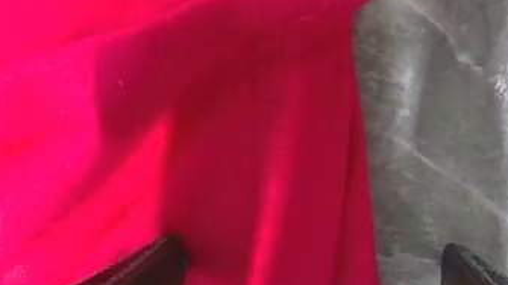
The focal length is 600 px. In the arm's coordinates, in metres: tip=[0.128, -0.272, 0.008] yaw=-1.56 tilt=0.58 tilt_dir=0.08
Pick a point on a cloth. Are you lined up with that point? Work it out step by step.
Cloth: at (105, 6)
Where the gripper would land: (310, 254)
Gap right in the image ≈ -0.044 m
Gap up in the image ≈ 0.059 m
Image right, in the arm's axes = (cos(yaw), sin(yaw)) = (cos(-1.56), sin(-1.56)) = (0.011, -1.000)
Image up, in the arm's axes = (-sin(yaw), cos(yaw)) = (1.000, 0.011)
Move = gap right × image right + gap up × image up = -0.044 × (0.011, -1.000) + 0.059 × (1.000, 0.011) = (0.059, 0.045) m
Goal = tip + move = (0.128, -0.272) + (0.059, 0.045) = (0.187, -0.227) m
Length of the move = √(0.059² + 0.045²) = 0.074 m
Lined up (within 0.02 m)? 0.074 ≥ 0.02, so no
